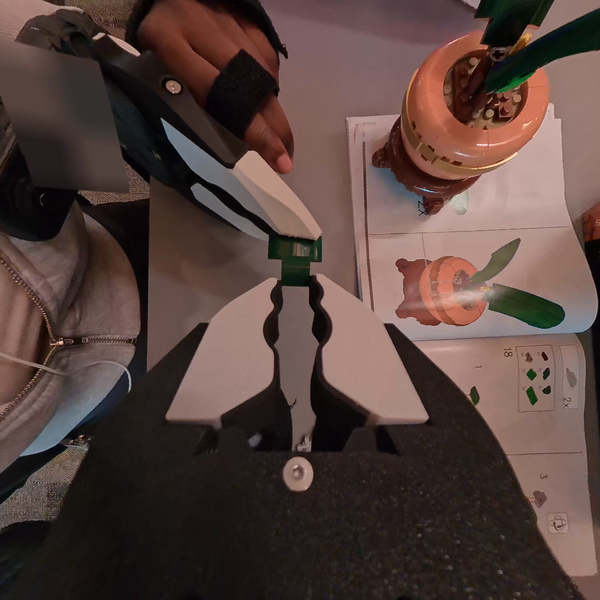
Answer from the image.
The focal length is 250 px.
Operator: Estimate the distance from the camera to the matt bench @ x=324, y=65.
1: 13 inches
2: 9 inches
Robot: 2
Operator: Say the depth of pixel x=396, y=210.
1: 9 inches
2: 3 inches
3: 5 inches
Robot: 1
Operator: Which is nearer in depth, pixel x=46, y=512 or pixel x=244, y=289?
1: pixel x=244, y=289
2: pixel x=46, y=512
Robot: 1
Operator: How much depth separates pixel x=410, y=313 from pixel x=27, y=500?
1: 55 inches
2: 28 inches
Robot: 2
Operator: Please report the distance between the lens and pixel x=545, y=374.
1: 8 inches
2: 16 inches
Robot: 1
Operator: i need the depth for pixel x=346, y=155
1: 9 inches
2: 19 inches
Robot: 1
